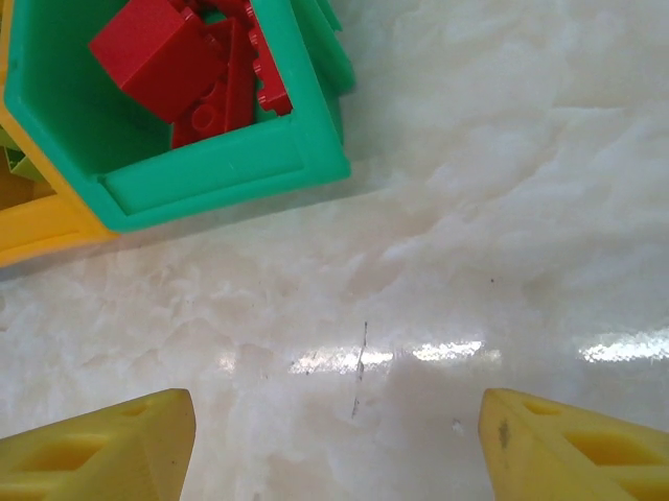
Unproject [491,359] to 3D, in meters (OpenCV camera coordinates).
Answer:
(0.057, 0.038, 0.148)

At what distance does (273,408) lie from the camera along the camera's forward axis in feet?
0.591

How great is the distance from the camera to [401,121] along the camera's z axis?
178 millimetres

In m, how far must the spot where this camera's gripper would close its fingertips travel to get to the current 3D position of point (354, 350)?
0.077

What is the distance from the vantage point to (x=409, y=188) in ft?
0.564

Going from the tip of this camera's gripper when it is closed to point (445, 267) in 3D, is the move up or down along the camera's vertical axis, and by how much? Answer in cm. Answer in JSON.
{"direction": "up", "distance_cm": 3.0}

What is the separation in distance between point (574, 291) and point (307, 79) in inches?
4.53

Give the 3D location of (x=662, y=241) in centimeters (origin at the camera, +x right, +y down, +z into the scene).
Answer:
(10.8, -0.4, 13.4)

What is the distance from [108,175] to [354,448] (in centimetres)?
15.3

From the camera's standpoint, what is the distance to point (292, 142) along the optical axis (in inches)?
5.91

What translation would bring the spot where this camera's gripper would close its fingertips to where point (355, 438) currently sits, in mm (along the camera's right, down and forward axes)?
(8, 38, 70)

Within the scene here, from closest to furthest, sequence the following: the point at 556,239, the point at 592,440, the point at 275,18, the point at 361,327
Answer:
the point at 592,440
the point at 275,18
the point at 556,239
the point at 361,327

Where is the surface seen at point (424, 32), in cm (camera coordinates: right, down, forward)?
(4.0, -9.9, 18.1)

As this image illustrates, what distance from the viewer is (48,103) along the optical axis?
163mm

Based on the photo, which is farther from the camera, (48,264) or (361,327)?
(48,264)

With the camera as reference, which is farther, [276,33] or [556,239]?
[556,239]

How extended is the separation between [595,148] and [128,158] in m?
0.197

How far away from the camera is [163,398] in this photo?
0.083 m

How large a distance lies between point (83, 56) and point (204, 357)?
5.84 inches

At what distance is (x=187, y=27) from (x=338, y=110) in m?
0.070

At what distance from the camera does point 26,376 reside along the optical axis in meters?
0.252

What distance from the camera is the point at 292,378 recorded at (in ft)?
0.588

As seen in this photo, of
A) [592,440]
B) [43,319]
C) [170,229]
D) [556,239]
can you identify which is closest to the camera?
[592,440]

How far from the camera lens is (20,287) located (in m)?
0.269

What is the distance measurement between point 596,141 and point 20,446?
0.592ft

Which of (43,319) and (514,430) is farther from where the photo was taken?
(43,319)

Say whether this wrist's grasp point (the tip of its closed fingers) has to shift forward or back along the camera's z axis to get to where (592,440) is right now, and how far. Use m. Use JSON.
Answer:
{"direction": "back", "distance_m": 0.023}
